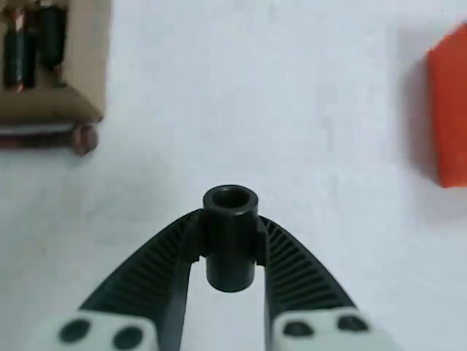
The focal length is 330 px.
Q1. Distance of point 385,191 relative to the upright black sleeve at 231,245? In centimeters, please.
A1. 14.1 centimeters

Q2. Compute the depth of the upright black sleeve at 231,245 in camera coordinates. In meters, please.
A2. 0.123 meters

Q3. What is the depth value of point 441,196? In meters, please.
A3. 0.221 meters

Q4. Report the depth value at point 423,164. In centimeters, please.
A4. 22.5 centimeters

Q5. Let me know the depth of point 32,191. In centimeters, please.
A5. 21.6 centimeters

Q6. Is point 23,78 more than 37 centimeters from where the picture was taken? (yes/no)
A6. no

